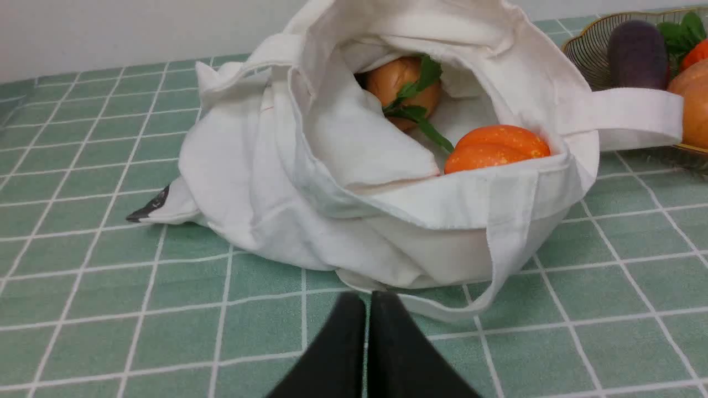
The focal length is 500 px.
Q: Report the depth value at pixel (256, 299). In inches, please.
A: 11.7 inches or so.
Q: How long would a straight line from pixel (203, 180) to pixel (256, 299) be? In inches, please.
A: Straight line: 3.0 inches.
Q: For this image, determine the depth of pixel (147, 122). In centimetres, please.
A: Depth: 45.0 centimetres.
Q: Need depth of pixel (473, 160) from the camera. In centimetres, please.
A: Maybe 26.6 centimetres.
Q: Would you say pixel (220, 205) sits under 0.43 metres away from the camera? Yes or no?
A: yes
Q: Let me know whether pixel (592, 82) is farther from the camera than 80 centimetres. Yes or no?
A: no
